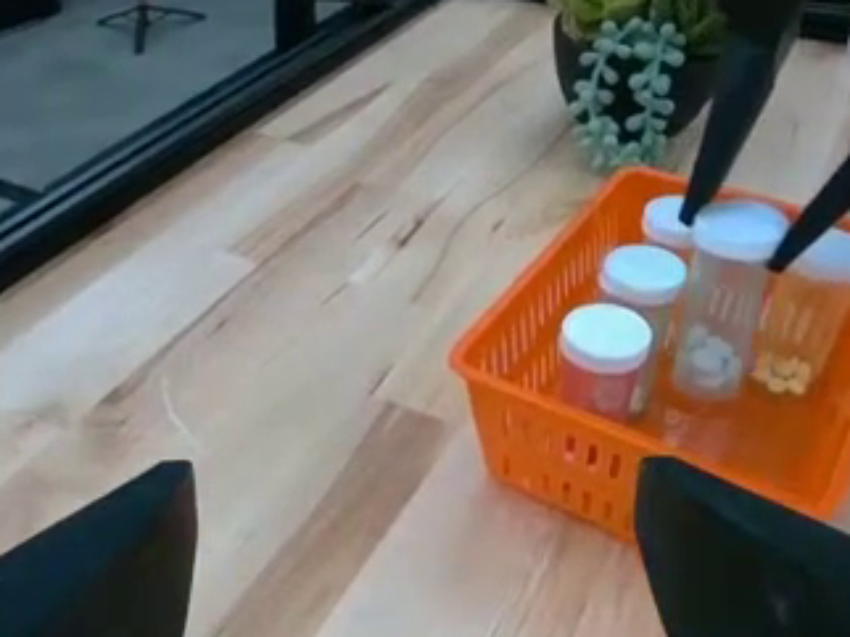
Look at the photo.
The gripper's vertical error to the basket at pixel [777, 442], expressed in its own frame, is 79 millimeters down.
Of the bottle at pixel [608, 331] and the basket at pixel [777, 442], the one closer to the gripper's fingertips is the bottle.
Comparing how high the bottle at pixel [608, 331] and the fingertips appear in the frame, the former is higher.
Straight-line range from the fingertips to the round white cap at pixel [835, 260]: 237 millimeters.
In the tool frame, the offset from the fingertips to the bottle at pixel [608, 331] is 68 millimeters right, 27 millimeters down and 147 millimeters forward.
